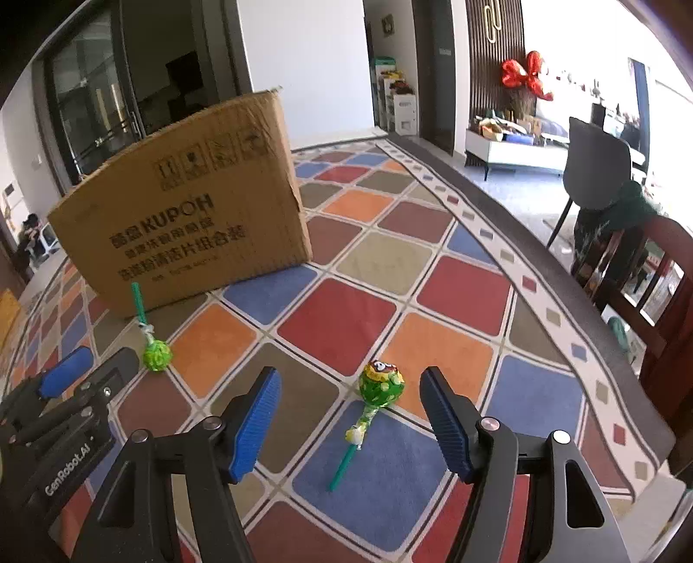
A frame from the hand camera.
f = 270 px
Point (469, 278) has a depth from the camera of 21 cm.
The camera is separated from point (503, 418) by 13 cm.
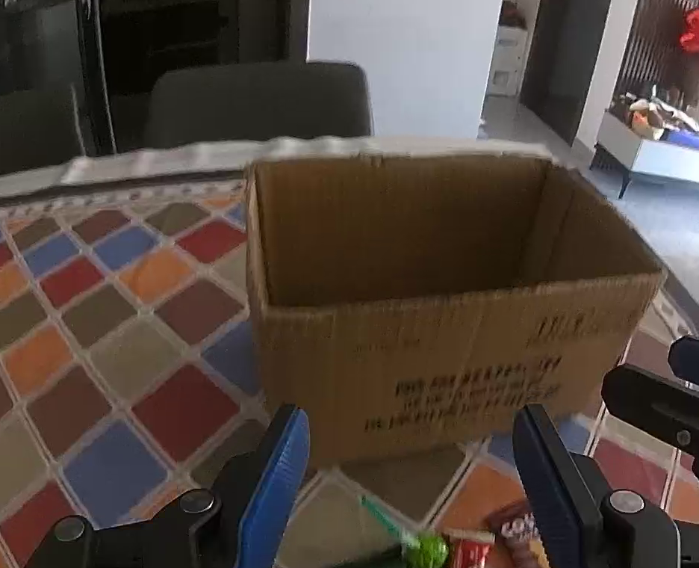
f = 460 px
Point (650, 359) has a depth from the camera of 36 cm.
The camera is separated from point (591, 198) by 29 cm.
